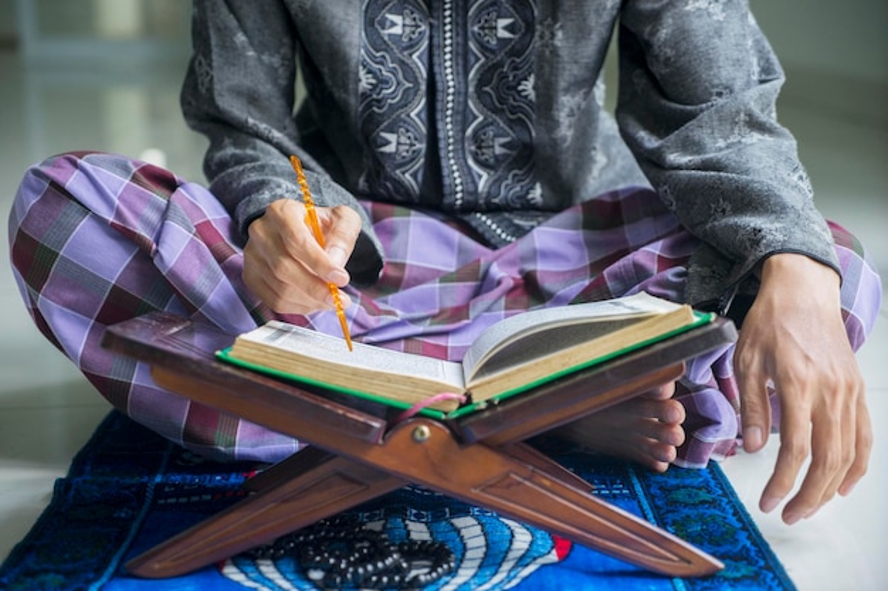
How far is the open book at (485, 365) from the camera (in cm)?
129.8
